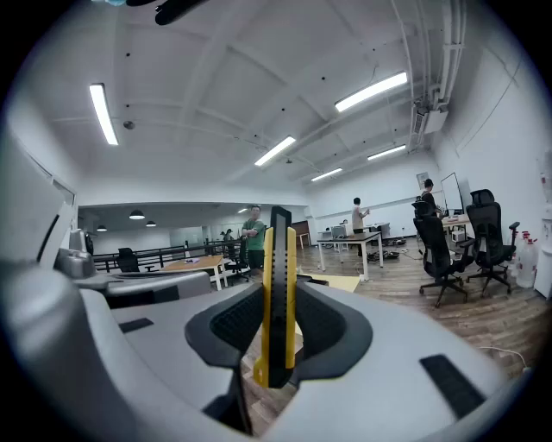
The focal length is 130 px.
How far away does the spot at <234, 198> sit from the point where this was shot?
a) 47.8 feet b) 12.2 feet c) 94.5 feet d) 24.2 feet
b)
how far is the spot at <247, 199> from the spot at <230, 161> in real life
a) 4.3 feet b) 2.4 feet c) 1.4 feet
a)
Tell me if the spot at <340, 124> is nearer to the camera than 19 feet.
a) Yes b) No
a)
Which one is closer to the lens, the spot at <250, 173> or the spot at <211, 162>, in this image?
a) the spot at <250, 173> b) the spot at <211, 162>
b)
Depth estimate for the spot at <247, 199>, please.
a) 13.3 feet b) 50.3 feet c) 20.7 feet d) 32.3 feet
a)
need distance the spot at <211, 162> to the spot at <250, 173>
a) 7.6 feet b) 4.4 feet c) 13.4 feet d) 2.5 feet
b)
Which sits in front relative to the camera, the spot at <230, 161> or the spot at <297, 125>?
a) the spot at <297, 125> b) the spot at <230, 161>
a)
